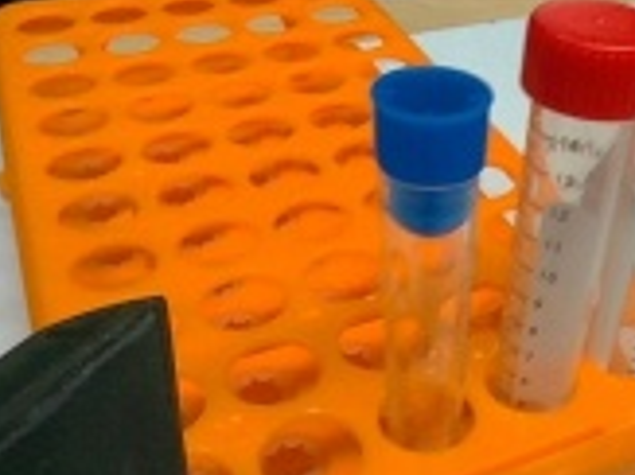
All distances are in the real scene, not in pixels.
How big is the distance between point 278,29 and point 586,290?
0.20 metres

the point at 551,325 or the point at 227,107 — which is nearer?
the point at 551,325

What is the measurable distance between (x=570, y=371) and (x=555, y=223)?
35 mm

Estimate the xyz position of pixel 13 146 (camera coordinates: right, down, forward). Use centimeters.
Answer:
(-7.6, -2.3, 24.5)

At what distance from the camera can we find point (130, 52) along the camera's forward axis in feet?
0.96

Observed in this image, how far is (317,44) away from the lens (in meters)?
0.29

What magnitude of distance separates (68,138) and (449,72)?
6.04 inches

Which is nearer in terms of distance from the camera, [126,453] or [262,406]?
[126,453]

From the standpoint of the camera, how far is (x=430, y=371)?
142 millimetres

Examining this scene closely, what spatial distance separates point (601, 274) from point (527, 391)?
0.03 m

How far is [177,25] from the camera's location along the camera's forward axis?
0.30 metres

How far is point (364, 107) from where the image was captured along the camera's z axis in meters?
0.25

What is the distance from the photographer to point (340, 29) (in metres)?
0.30

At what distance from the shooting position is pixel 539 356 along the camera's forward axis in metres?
0.15

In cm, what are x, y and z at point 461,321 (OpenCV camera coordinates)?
(2.4, 1.4, 13.7)

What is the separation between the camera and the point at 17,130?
0.822 ft

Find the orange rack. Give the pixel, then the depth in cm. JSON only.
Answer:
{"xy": [251, 301], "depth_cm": 19.0}

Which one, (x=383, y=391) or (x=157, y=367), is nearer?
(x=157, y=367)
